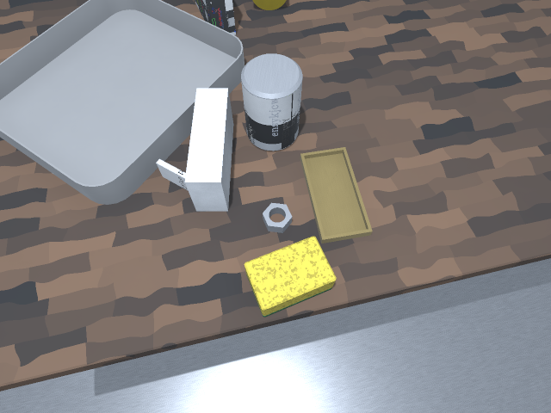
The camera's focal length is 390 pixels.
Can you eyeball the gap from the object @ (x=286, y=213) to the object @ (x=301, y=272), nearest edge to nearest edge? Approximately 31 mm
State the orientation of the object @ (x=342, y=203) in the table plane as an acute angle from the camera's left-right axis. Approximately 80°
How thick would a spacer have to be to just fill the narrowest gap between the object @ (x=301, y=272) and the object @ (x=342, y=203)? Approximately 12 mm
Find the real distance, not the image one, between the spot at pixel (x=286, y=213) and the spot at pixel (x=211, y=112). Approximately 157 mm
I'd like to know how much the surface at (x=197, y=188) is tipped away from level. Approximately 90°
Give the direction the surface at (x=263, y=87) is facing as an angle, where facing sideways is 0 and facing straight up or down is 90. Approximately 89°
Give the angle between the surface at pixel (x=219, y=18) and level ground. Approximately 90°
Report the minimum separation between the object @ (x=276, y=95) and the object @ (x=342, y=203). Approximately 24 mm
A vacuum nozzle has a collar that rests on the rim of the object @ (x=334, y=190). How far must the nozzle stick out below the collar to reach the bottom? Approximately 8 mm
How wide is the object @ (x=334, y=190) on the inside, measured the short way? Approximately 55 mm
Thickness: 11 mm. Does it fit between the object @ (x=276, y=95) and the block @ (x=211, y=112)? Yes
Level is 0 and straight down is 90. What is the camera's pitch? Approximately 62°
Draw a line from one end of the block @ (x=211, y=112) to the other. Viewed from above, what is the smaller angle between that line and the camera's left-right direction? Approximately 90°
